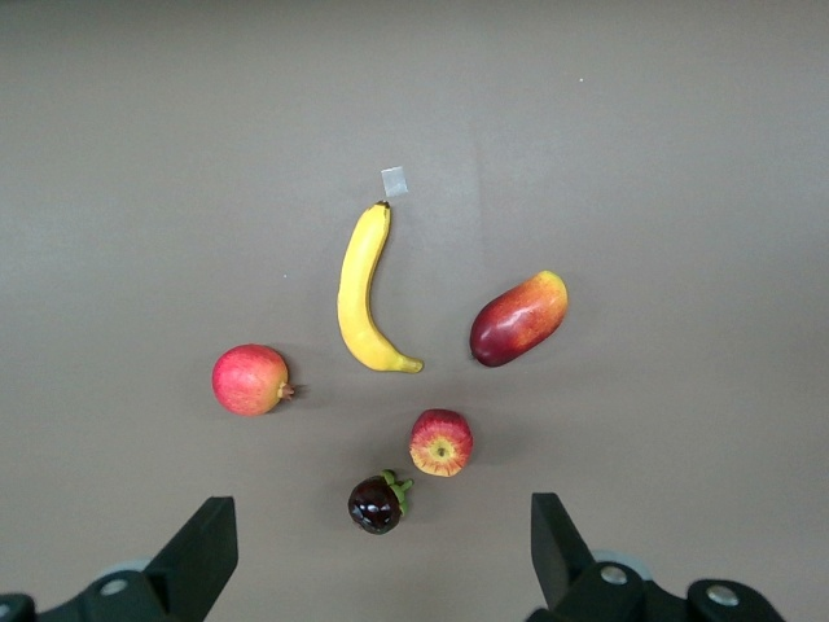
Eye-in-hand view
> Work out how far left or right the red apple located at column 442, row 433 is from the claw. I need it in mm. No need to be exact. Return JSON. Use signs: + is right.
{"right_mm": 34}
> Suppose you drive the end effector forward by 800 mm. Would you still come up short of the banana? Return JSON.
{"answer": false}
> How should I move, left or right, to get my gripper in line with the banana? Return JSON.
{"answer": "left"}
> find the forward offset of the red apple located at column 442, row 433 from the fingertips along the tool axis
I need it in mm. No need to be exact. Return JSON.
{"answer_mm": 350}
